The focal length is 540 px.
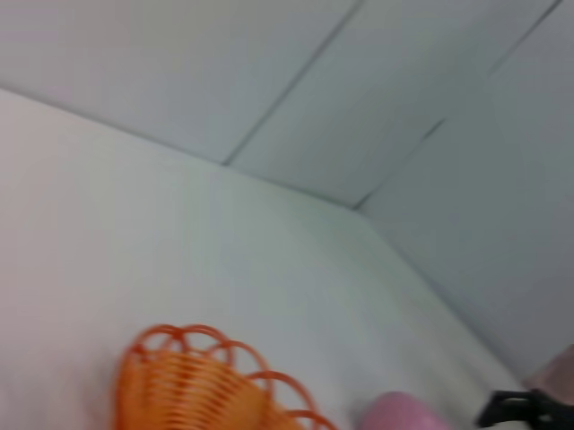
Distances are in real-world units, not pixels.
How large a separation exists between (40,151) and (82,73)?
0.099 m

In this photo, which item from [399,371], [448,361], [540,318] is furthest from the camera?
[540,318]

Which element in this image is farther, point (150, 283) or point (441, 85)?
point (441, 85)

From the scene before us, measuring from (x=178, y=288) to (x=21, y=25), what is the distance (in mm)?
233

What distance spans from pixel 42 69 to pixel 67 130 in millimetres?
52

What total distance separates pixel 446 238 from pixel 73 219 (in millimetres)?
683

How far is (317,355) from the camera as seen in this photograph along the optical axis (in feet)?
1.495

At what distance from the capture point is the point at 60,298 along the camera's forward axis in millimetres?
307

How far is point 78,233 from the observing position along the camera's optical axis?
362 mm

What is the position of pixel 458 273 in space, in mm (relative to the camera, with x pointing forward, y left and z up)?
(901, -292, -92)

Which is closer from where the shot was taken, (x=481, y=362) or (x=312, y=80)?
(x=312, y=80)

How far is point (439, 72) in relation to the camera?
0.780 metres

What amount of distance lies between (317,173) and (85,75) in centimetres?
39.0

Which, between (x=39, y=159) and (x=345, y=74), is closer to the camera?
(x=39, y=159)

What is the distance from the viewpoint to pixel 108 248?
14.61 inches

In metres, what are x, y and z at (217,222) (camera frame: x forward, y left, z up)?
(0.519, 0.060, -0.005)

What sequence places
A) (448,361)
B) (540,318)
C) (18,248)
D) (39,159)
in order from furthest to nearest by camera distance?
(540,318)
(448,361)
(39,159)
(18,248)

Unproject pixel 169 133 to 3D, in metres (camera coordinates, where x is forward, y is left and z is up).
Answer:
(0.568, 0.116, 0.088)

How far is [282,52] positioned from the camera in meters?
0.568

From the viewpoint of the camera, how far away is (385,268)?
79.7cm

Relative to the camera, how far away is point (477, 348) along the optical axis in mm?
813

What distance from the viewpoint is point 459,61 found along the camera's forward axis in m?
0.793

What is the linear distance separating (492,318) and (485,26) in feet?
1.451
